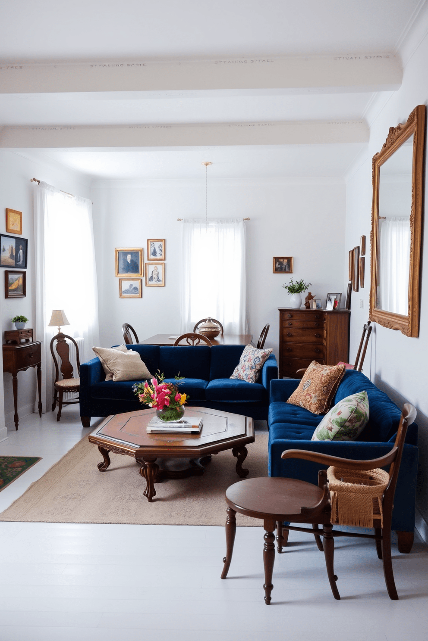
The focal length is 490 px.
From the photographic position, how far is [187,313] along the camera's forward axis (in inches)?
303

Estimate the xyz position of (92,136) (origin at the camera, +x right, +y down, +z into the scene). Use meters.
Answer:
(-1.30, -1.96, 5.18)

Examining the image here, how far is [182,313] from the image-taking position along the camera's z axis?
7.72m

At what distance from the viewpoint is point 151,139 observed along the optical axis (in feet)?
16.7

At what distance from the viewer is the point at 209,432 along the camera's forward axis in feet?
12.3

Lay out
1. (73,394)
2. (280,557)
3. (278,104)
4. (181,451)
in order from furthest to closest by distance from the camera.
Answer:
(73,394) → (278,104) → (181,451) → (280,557)

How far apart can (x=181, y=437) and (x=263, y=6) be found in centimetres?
290

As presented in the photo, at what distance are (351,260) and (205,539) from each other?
4.58 meters

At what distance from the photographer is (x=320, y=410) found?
3.84 meters

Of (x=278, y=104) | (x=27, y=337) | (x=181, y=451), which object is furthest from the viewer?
(x=27, y=337)

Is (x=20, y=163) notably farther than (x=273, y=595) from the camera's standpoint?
Yes

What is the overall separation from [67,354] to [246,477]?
10.3ft

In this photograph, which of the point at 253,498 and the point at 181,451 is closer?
the point at 253,498

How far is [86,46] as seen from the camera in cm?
342

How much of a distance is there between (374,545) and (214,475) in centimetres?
141

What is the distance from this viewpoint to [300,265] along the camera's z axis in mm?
7645

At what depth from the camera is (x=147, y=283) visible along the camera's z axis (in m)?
7.87

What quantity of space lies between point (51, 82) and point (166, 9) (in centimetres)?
121

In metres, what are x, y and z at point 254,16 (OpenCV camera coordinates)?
(0.25, -1.89, 3.02)

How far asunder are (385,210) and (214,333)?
3230mm

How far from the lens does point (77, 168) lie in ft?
22.8

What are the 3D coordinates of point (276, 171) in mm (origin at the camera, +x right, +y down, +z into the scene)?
(913, -2168, 7078)

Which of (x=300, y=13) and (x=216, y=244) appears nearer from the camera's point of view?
(x=300, y=13)
